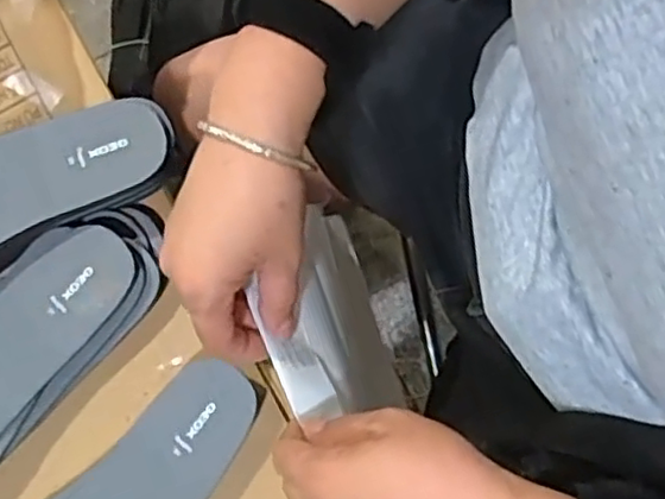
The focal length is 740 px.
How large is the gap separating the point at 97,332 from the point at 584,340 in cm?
26.8

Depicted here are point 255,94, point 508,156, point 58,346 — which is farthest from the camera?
point 58,346

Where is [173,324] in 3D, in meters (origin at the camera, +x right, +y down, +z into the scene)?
(-0.097, 0.046, 0.450)

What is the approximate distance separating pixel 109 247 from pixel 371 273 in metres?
0.65

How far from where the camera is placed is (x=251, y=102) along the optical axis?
1.090 feet

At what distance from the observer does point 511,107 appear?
1.240 ft

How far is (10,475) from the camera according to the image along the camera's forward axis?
438mm

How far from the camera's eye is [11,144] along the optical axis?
433 mm

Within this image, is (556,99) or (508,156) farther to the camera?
(508,156)

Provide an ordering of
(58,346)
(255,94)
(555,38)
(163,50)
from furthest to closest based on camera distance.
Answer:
1. (163,50)
2. (58,346)
3. (255,94)
4. (555,38)

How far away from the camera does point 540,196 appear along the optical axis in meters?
0.36

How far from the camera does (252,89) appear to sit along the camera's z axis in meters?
0.33

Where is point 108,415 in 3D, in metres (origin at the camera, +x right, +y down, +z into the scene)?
(-0.136, 0.101, 0.445)

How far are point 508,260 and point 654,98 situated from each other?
161mm

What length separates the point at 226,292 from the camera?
1.146ft

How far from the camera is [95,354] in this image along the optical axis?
1.423 ft

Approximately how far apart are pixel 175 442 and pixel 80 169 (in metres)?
0.17

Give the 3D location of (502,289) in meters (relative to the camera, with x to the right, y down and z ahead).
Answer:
(0.086, 0.020, 0.376)

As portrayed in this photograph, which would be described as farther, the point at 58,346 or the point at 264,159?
the point at 58,346

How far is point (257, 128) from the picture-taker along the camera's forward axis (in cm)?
33.3

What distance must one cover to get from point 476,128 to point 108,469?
283 millimetres

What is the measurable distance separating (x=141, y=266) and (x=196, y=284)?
0.345ft

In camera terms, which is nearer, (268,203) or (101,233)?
(268,203)
